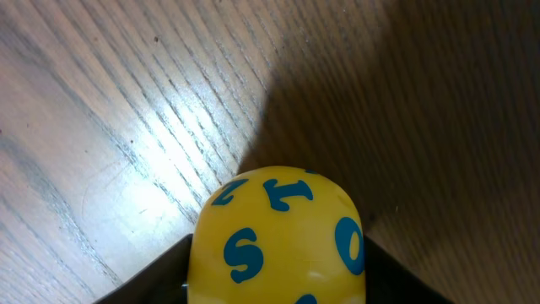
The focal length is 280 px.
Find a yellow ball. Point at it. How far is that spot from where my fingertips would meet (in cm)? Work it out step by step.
Where the fingertips would meet: at (269, 249), depth ≈ 9.5 cm
Yellow ball: at (278, 243), depth ≈ 7.0 cm
Ahead = object depth − fingertip depth = 7.0 − 9.5 = -2.5 cm
Right of the fingertips ≈ 0.3 cm
Down from the fingertips ≈ -1.0 cm
Distance = √(ahead² + right² + down²) = √((-2.5)² + 0.3² + (-1.0)²) = 2.7 cm
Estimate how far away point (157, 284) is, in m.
0.06
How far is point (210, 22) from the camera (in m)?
0.10
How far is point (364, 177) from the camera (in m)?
0.12
